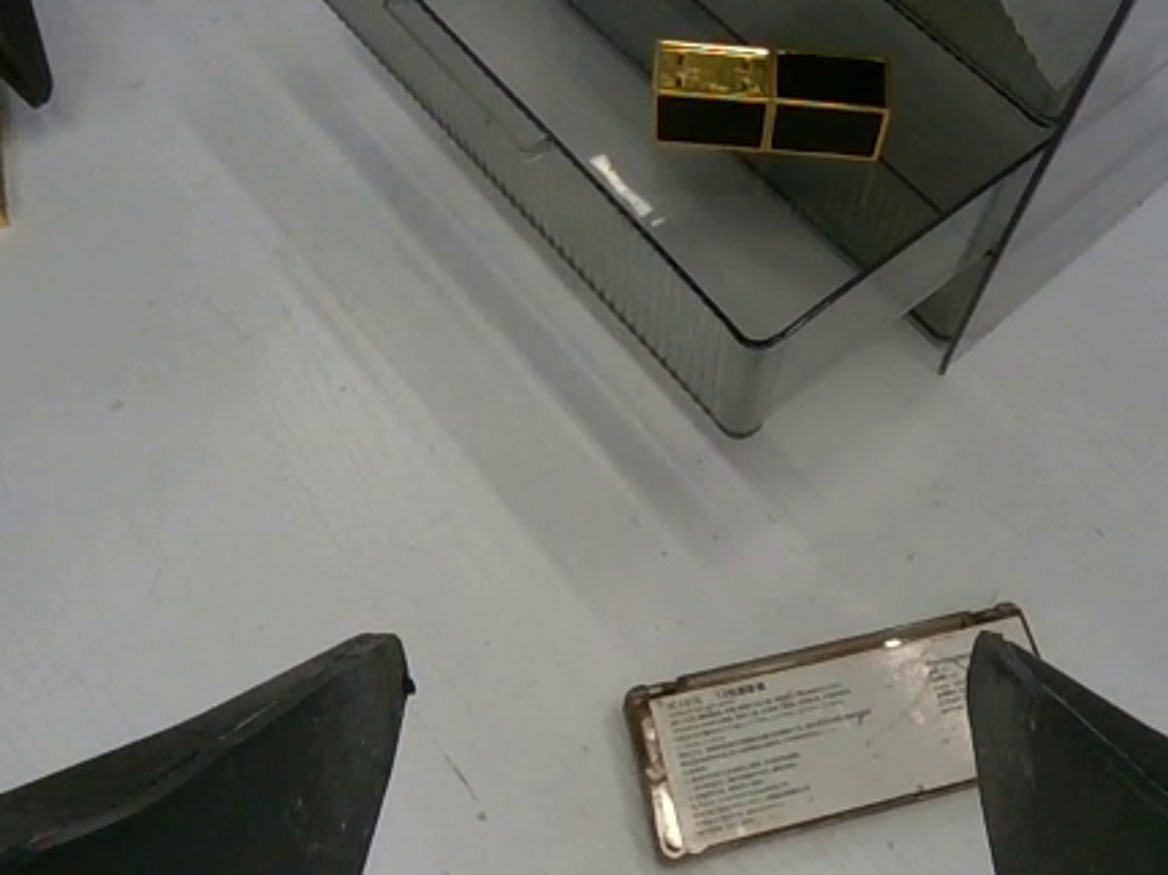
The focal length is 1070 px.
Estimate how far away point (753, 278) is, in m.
0.39
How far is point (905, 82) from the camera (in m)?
0.33
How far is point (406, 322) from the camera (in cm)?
37.1
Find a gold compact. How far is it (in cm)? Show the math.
Position in the image: (808, 764)
Edge pixels: (821, 644), (862, 810)
Size in the image = √((862 - 821)² + (810 - 644)²) = 171 px
Physical size ≈ 5.0 cm
Distance = focal length × physical size / size in the image = 1070 × 5.0 / 171 = 31.3 cm
